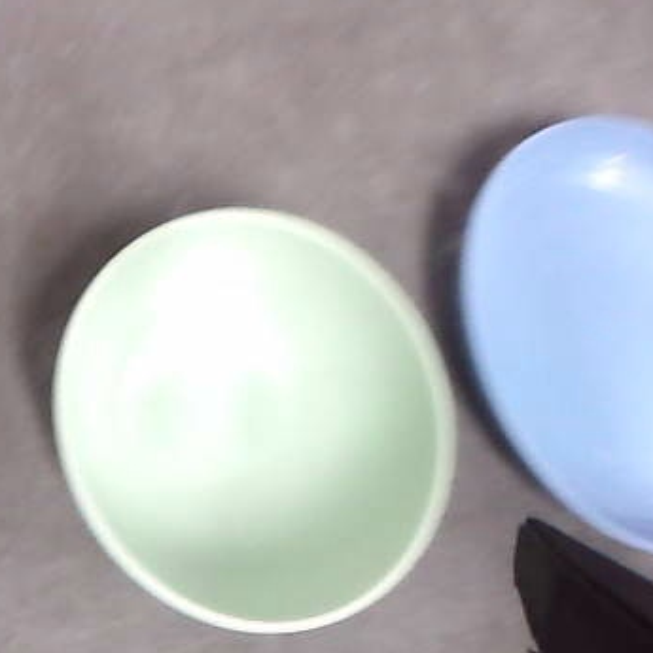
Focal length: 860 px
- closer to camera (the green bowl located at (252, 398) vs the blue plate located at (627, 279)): green bowl
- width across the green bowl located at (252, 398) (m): 0.138
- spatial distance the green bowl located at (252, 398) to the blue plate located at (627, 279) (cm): 20.1
